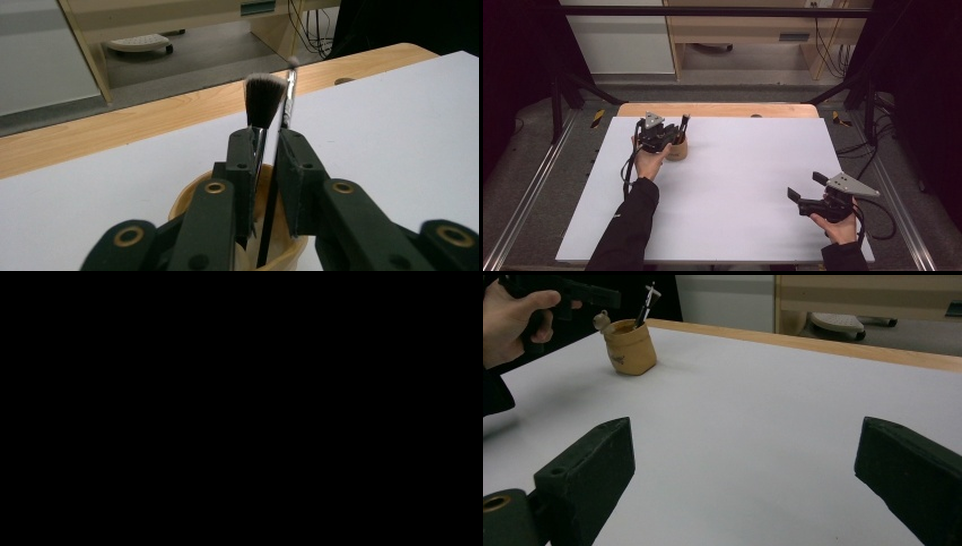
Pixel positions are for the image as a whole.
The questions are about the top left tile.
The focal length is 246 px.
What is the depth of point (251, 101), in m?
0.14
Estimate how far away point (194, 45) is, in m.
1.83
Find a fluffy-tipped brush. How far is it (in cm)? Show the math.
Position in the image: (263, 98)
Edges: (265, 74), (265, 128)
Size in pixels = 128 - 74 = 54 px
True size ≈ 3.0 cm
Depth = focal length × true size / size in pixels = 246 × 3.0 / 54 = 13.7 cm
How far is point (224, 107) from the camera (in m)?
0.36
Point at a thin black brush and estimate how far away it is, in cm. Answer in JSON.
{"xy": [289, 89], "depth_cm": 13.7}
